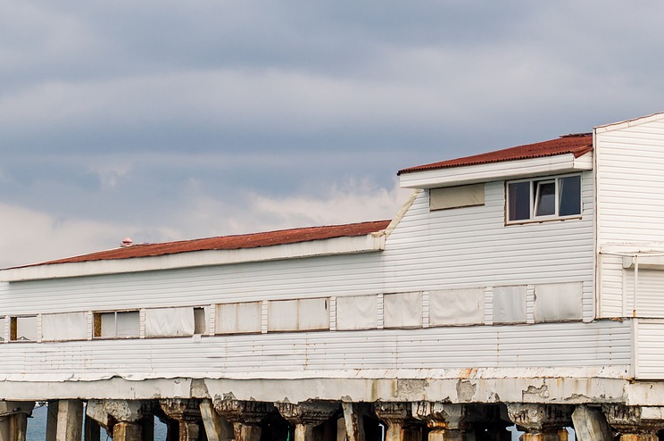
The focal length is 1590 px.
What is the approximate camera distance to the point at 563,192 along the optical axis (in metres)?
38.8

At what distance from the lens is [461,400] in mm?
39726

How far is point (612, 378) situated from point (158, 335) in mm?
17343

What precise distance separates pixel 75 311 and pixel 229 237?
578cm

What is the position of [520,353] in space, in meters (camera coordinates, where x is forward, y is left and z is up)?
(38.92, -4.61, -3.26)

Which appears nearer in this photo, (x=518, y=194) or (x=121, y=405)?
(x=518, y=194)

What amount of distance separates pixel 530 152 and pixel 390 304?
18.9ft

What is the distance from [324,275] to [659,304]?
1016cm

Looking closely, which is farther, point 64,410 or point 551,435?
point 64,410

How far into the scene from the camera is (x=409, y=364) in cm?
4180

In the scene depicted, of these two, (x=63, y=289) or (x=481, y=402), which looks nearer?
(x=481, y=402)

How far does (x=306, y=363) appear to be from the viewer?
1748 inches

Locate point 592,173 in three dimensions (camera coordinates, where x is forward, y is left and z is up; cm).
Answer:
(3815, -620, 111)

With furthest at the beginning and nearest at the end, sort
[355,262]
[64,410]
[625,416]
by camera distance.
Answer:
[64,410] → [355,262] → [625,416]

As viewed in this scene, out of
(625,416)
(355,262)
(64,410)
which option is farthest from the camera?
(64,410)

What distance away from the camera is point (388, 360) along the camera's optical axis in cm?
4238

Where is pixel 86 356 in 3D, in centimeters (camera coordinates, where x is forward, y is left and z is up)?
(5117, 796, -441)

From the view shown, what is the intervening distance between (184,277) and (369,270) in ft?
25.1

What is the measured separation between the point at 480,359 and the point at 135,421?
14683 millimetres

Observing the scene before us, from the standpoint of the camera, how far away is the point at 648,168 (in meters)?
39.0

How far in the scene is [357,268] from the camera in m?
43.7

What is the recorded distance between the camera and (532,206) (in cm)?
3944

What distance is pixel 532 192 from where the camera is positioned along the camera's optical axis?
3947cm
